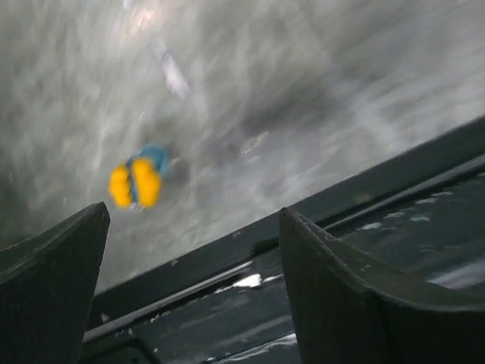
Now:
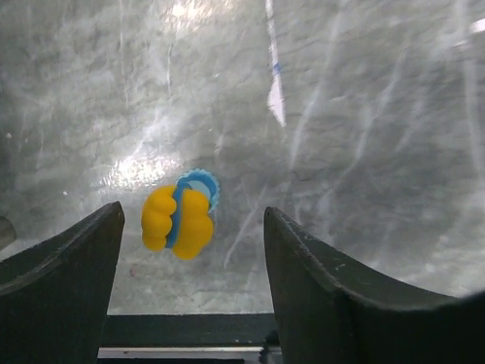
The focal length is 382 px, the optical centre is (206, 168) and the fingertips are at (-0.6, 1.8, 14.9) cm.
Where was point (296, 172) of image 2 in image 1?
[212, 120]
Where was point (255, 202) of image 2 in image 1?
[194, 152]
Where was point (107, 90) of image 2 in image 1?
[63, 115]
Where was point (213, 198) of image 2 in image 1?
[163, 161]
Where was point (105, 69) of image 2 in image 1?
[55, 102]
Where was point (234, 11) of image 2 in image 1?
[120, 31]
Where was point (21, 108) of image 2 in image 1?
[11, 152]
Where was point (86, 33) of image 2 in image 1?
[33, 82]
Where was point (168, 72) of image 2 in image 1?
[98, 86]
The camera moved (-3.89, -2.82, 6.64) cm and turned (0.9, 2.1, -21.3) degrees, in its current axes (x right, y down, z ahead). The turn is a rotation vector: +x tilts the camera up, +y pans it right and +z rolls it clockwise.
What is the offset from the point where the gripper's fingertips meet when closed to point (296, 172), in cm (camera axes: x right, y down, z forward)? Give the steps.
Same point in image 1: (212, 120)
Lens distortion: small
Corrected for the turn = (212, 120) rotated by (-0.9, -2.1, 21.3) degrees = (214, 129)
Parallax in x = 214 - 296 = -82 px
Pixels from centre = 214 - 206 = 8 px
Depth = (focal length * move right - pixels from centre * move ahead) / parallax = (382 * (-3.89) - 8 * 6.64) / (-82) = (-1485.98 - 53.12) / (-82) = -1539.1 / (-82) = 18.8 cm
Right of the camera = (x - centre x) * depth / focal length = (296 - 206) * 18.8 / 382 = 4.4 cm
Down from the camera = (y - centre y) * depth / focal length = (172 - 168) * 18.8 / 382 = 0.2 cm
Offset = (right, down, depth) - fingertips = (4.4, 0.2, 18.8) - (-0.6, 1.8, 14.9) = (5.0, -1.6, 3.9) cm
Between the fingers? no
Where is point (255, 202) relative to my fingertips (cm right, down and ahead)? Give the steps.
Same point in image 1: (194, 152)
Lens distortion: small
Corrected for the turn = (194, 152) rotated by (-0.9, -2.1, 21.3) degrees = (186, 152)
Parallax in x = 186 - 255 = -69 px
Pixels from centre = 186 - 206 = -20 px
Depth = (focal length * move right - pixels from centre * move ahead) / parallax = (382 * (-3.89) - (-20) * 6.64) / (-69) = (-1485.98 - (-132.8)) / (-69) = -1353.18 / (-69) = 19.6 cm
Right of the camera = (x - centre x) * depth / focal length = (255 - 206) * 19.6 / 382 = 2.5 cm
Down from the camera = (y - centre y) * depth / focal length = (202 - 168) * 19.6 / 382 = 1.7 cm
Offset = (right, down, depth) - fingertips = (2.5, 1.7, 19.6) - (-0.6, 1.8, 14.9) = (3.1, -0.1, 4.7) cm
Between the fingers? no
